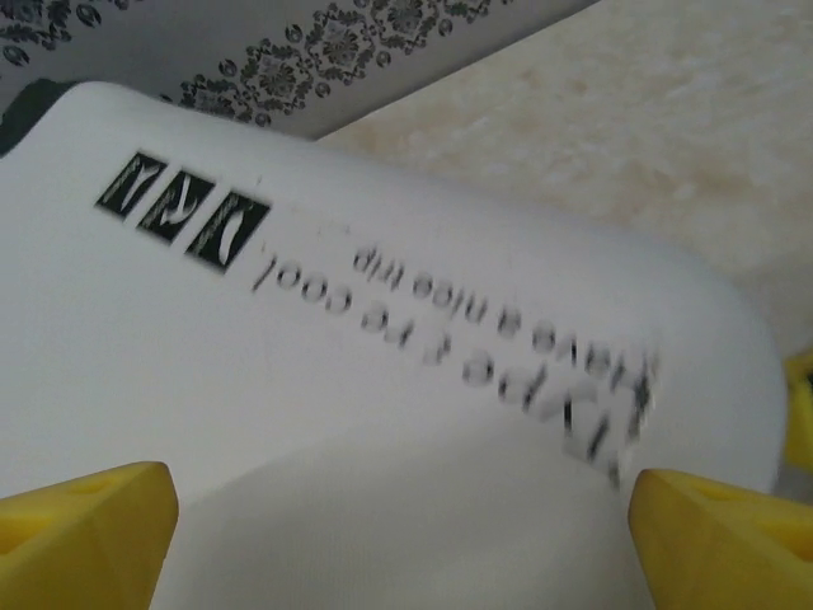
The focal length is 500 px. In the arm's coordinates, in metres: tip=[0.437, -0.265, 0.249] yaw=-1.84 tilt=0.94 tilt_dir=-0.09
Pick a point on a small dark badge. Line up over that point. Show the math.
Small dark badge: at (226, 231)
Going straight down, the gripper lands at: (422, 502)
Error right in the picture ≈ -0.063 m
Error up in the picture ≈ 0.083 m
Picture right, in the arm's axes = (cos(yaw), sin(yaw)) = (cos(-1.84), sin(-1.84)) = (-0.266, -0.964)
Picture up, in the arm's axes = (-sin(yaw), cos(yaw)) = (0.964, -0.266)
Move = error right * picture right + error up * picture up = -0.063 * (-0.266, -0.964) + 0.083 * (0.964, -0.266) = (0.097, 0.039) m
New position = tip + move = (0.437, -0.265) + (0.097, 0.039) = (0.534, -0.226) m
Length of the move = sqrt(0.097^2 + 0.039^2) = 0.105 m
Lined up before the move (within 0.02 m)? 0.105 >= 0.02, so no
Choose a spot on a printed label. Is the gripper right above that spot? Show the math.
Printed label: at (122, 196)
Going straight down, the gripper lands at: (422, 502)
Error right in the picture ≈ -0.112 m
Error up in the picture ≈ 0.108 m
Picture right, in the arm's axes = (cos(yaw), sin(yaw)) = (cos(-1.84), sin(-1.84)) = (-0.266, -0.964)
Picture up, in the arm's axes = (-sin(yaw), cos(yaw)) = (0.964, -0.266)
Move = error right * picture right + error up * picture up = -0.112 * (-0.266, -0.964) + 0.108 * (0.964, -0.266) = (0.134, 0.079) m
New position = tip + move = (0.437, -0.265) + (0.134, 0.079) = (0.571, -0.186) m
Length of the move = sqrt(0.134^2 + 0.079^2) = 0.156 m
Lined up (within 0.02 m)? 0.156 >= 0.02, so no
